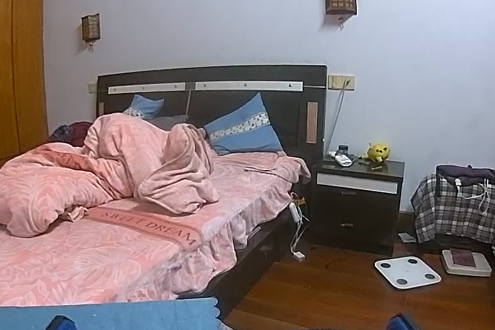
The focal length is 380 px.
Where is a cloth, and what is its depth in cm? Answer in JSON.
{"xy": [481, 212], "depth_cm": 181.0}
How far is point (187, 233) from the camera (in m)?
1.33
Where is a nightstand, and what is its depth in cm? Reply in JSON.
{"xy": [357, 200], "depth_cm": 202.9}
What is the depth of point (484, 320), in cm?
139.4
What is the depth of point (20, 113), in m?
3.32
